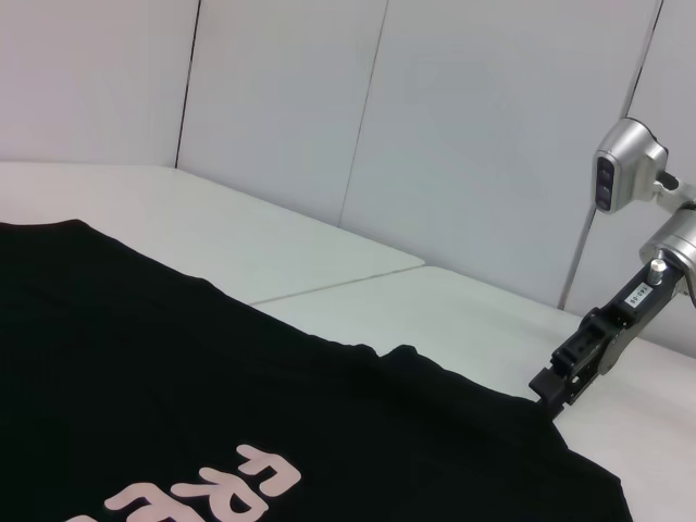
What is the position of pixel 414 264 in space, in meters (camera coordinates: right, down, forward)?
(0.109, -0.001, 0.973)

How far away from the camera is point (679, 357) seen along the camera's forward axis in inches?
32.66

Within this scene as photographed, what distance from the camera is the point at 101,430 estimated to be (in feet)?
1.320

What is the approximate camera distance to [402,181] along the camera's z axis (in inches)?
40.55

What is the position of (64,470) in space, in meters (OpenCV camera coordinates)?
(-0.148, 0.110, 0.360)

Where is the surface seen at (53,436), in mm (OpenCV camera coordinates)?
(-166, 99, 386)

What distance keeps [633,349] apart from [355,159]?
0.500 metres

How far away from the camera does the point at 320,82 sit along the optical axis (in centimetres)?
108.2

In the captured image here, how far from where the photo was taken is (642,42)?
2.754 ft

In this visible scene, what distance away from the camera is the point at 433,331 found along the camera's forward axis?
71.5cm

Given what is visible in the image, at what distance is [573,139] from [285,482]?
0.678 m

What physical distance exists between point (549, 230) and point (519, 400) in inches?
16.53

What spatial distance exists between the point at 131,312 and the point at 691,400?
0.559 meters

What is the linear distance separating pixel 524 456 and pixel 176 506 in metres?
0.251

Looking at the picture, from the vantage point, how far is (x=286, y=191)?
1.144m

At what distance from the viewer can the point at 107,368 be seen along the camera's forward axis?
1.555ft

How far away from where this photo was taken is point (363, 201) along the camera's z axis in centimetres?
107.0

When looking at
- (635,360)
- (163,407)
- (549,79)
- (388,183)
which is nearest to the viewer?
(163,407)

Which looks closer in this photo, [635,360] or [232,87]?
[635,360]

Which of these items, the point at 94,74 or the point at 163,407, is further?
the point at 94,74

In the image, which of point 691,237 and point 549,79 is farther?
point 549,79

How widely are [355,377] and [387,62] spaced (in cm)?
62.9

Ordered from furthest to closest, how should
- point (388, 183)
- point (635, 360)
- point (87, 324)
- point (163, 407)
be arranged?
point (388, 183) > point (635, 360) > point (87, 324) > point (163, 407)
